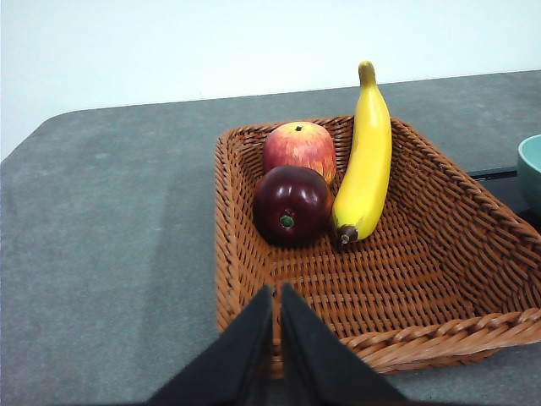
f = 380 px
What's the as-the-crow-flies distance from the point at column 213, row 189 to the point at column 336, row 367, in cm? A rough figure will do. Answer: 36 cm
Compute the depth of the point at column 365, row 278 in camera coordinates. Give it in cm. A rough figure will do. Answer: 28 cm
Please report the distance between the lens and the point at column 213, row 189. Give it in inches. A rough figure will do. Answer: 17 in
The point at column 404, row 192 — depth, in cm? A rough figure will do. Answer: 35 cm
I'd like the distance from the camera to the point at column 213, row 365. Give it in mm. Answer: 77 mm
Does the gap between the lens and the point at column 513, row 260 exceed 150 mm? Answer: yes
